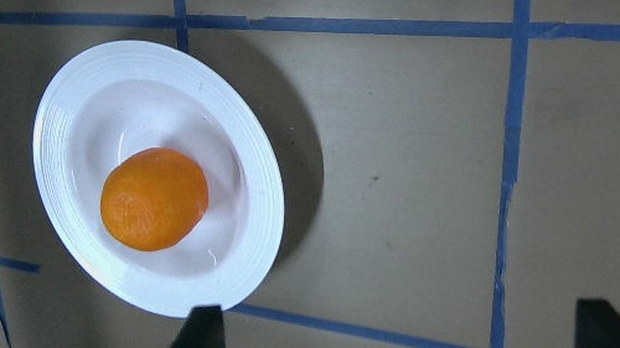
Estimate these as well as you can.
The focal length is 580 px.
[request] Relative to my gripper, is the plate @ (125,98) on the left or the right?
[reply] left
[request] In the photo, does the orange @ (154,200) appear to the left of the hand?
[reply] yep
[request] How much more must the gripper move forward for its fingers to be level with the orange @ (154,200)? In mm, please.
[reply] approximately 233 mm
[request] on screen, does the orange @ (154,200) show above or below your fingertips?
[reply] above
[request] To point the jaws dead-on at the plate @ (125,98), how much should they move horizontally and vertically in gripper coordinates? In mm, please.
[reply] left by 187 mm / up by 33 mm
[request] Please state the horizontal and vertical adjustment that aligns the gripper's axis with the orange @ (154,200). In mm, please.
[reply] left by 149 mm / down by 32 mm
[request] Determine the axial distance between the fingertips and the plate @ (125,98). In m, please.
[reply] approximately 0.287 m
